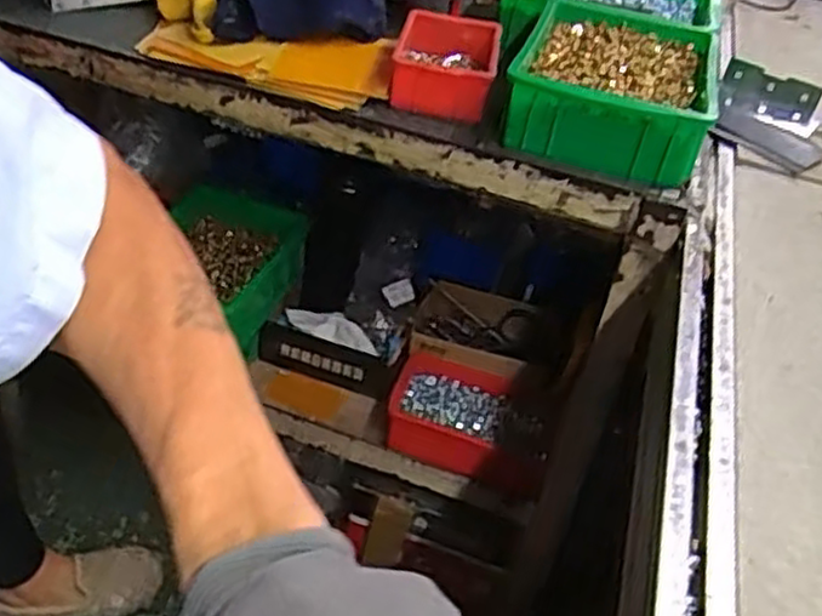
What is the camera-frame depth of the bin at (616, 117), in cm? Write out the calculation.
Edges: (507, 68), (716, 117)
True size parallel to the image plane: about 21.2 cm
Apparent size = sqrt((716 - 507)^2 + (117 - 68)^2) = 215 px
Focal length: about 830 px
Distance from the camera = focal length * true size / apparent size = 830 * 21.2 / 215 = 81.8 cm
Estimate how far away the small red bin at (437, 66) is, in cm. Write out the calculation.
Edges: (391, 56), (495, 76)
True size parallel to the image plane: about 10.6 cm
Apparent size = sqrt((495 - 391)^2 + (76 - 56)^2) = 106 px
Distance from the camera = focal length * true size / apparent size = 830 * 10.6 / 106 = 83.0 cm
